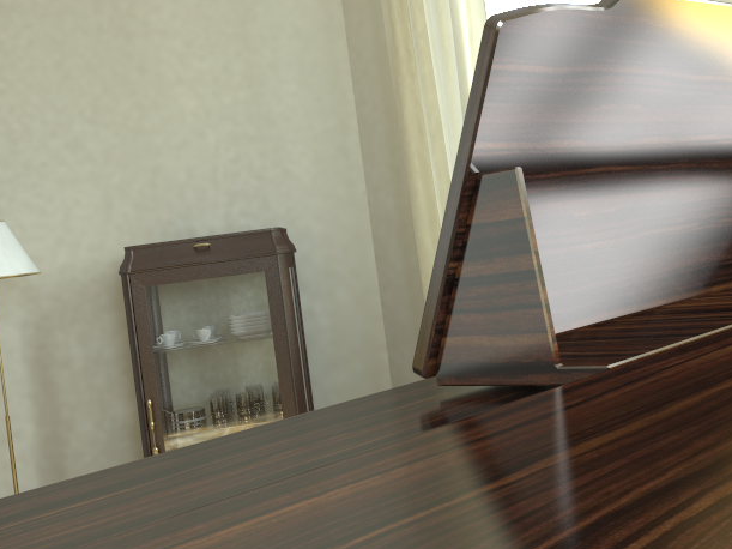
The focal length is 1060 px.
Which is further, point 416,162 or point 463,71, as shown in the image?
point 416,162

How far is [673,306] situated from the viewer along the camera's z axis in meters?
1.01

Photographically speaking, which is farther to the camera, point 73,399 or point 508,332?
point 73,399

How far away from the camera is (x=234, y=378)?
13.7 ft

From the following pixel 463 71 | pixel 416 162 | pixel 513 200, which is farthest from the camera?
pixel 416 162

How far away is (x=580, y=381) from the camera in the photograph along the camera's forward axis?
543 millimetres

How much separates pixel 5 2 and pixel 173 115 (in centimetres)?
88

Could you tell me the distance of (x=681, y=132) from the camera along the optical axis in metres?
0.92

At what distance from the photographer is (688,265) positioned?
3.37 feet

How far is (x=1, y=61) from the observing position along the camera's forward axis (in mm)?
4692

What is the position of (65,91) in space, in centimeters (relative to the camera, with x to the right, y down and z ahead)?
(-132, -80, 469)

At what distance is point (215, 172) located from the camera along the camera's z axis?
4705mm

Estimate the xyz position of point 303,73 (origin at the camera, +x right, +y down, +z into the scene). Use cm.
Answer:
(-28, -89, 469)

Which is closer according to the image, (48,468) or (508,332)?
(508,332)

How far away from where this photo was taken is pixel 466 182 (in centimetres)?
73

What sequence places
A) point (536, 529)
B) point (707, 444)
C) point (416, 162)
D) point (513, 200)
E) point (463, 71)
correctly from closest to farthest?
point (536, 529)
point (707, 444)
point (513, 200)
point (463, 71)
point (416, 162)

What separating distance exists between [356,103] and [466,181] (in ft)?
13.2

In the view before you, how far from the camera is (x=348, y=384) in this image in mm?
4733

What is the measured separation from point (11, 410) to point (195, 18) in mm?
1892

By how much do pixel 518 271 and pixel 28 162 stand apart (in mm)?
4315

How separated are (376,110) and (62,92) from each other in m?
1.38

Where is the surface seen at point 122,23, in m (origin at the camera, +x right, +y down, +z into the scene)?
(-1.07, -1.11, 4.69)

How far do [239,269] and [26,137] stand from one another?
126 centimetres
